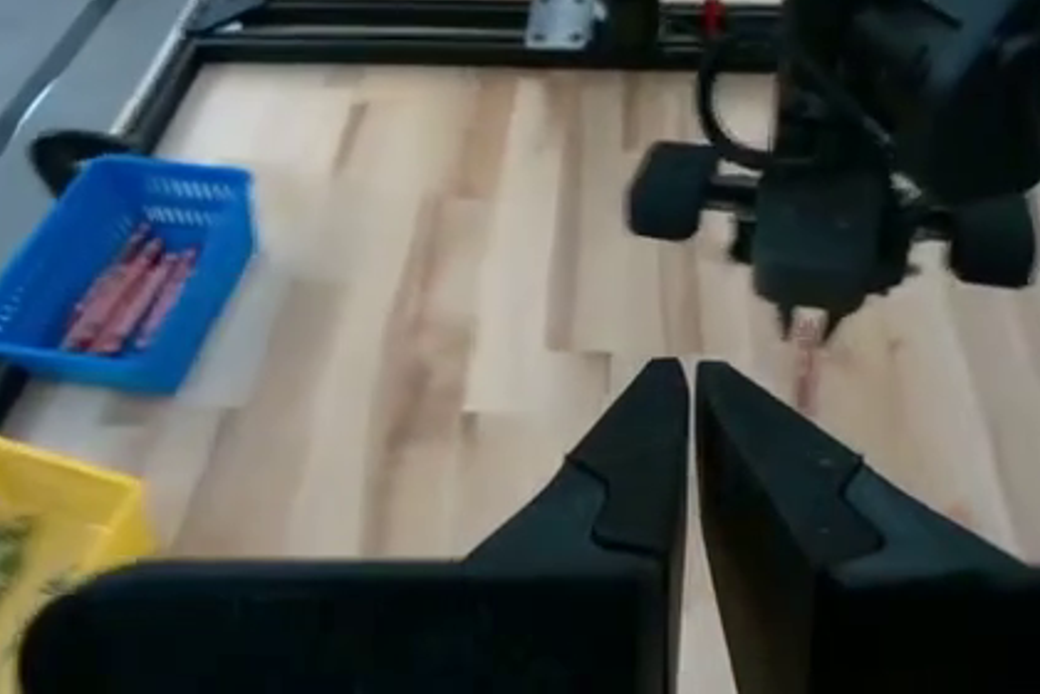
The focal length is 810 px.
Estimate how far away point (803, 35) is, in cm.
31.7
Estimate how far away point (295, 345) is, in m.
0.506
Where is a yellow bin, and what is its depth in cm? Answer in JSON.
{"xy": [8, 519], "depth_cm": 42.6}
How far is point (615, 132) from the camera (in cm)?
63.3
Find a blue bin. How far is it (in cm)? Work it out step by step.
Position in the image: (130, 189)
Opposite edges: (41, 223), (213, 321)
Size in pixels = sqrt((213 - 41)^2 + (321 - 223)^2) = 198 px
Physical size ≈ 12.1 cm
Depth = focal length * physical size / size in pixels = 810 * 12.1 / 198 = 49.5 cm
